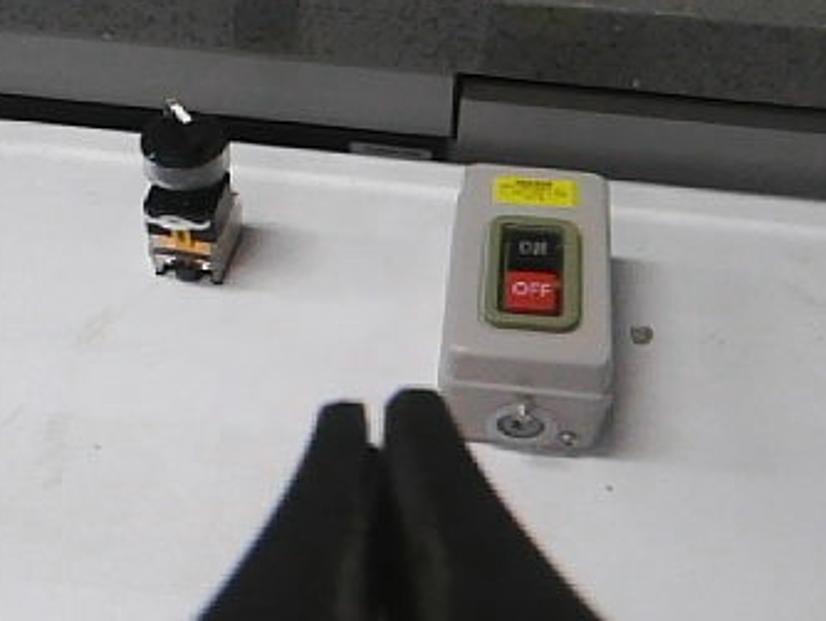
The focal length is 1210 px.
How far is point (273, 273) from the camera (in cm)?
50.2
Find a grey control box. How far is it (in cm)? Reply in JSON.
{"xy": [530, 310], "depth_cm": 41.8}
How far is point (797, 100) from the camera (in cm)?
49.5
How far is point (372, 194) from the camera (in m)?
0.539
